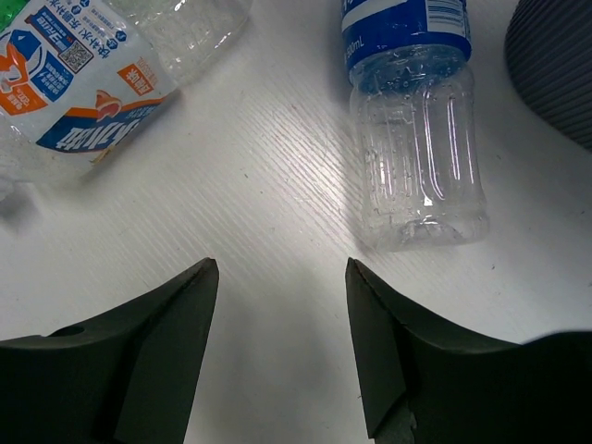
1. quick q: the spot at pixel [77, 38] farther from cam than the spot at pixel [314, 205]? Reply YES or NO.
NO.
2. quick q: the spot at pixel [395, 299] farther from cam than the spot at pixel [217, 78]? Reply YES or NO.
NO.
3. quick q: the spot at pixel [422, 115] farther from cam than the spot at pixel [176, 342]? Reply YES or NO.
YES.
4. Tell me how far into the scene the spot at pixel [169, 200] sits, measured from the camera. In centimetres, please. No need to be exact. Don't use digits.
Twenty-three centimetres.
